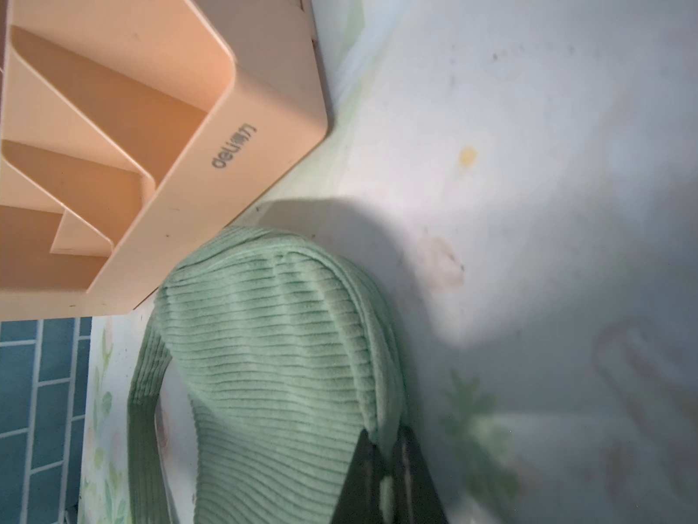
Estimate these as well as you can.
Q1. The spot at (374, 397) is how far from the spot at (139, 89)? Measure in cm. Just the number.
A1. 18.3

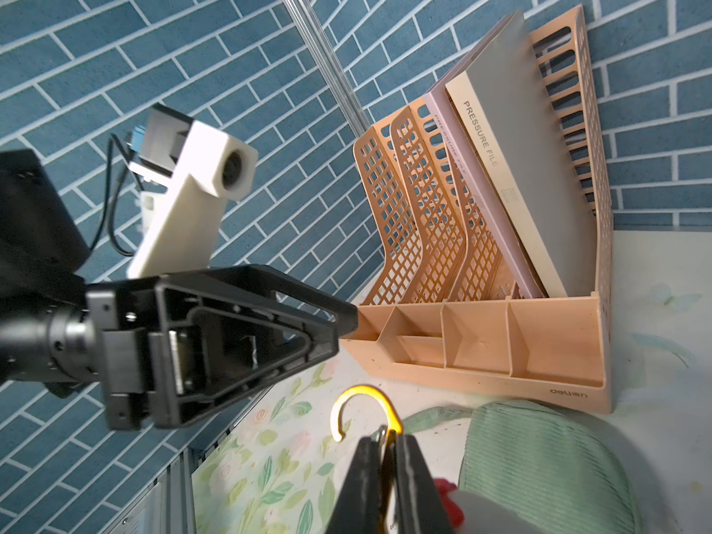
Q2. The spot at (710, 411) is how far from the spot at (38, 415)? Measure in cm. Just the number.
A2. 87.7

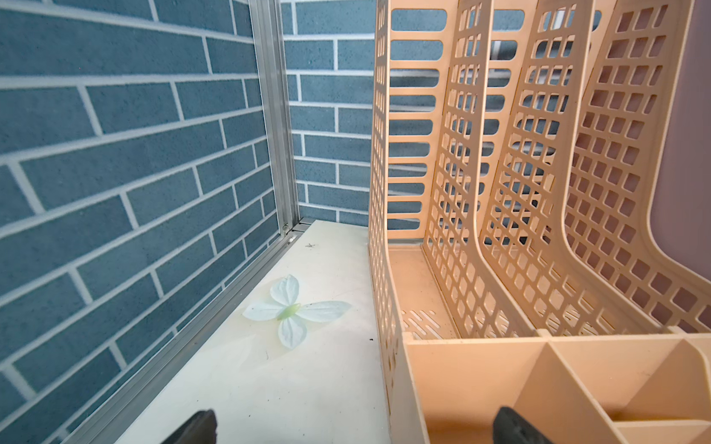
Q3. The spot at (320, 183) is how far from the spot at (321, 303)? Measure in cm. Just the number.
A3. 26.6

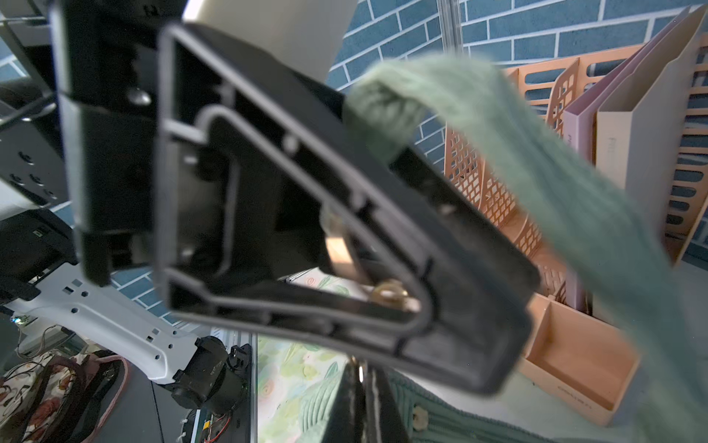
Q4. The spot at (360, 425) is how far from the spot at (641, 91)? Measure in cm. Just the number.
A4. 33.4

